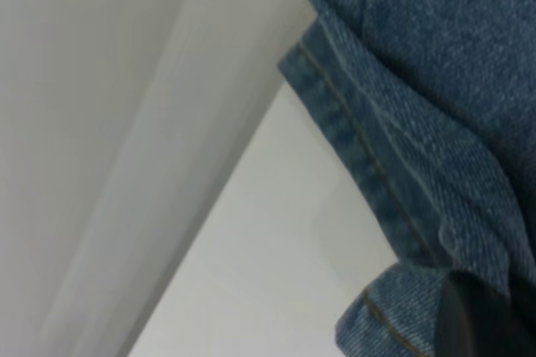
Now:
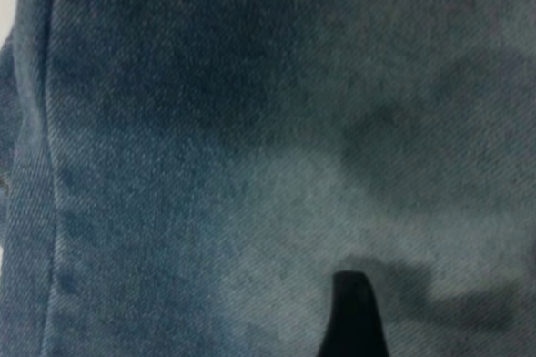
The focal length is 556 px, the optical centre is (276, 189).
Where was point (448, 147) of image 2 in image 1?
out of view
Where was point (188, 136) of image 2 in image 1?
out of view
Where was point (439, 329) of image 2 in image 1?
out of view
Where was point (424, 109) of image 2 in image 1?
out of view
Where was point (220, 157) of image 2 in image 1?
out of view
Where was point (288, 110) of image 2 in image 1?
out of view
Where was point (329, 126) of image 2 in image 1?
out of view
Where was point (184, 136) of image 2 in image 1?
out of view
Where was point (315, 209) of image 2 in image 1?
out of view
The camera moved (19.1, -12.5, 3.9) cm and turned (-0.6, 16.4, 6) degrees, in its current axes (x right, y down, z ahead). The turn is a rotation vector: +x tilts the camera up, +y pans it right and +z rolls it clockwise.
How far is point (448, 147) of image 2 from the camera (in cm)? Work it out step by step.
In image 1: out of view, so can't triangulate
Depth ≈ 12.6 cm
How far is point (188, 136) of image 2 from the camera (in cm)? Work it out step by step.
In image 1: out of view, so can't triangulate
Depth ≈ 13.7 cm
